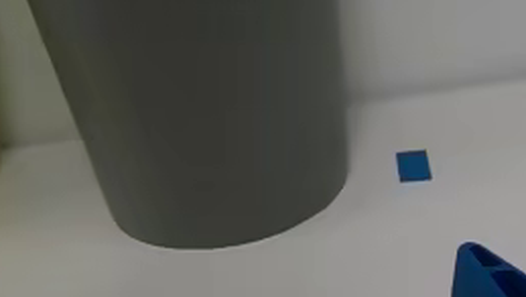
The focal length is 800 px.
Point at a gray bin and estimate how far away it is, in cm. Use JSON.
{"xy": [189, 13], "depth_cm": 40.0}
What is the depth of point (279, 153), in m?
0.439
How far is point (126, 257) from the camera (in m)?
0.461
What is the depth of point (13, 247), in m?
0.499
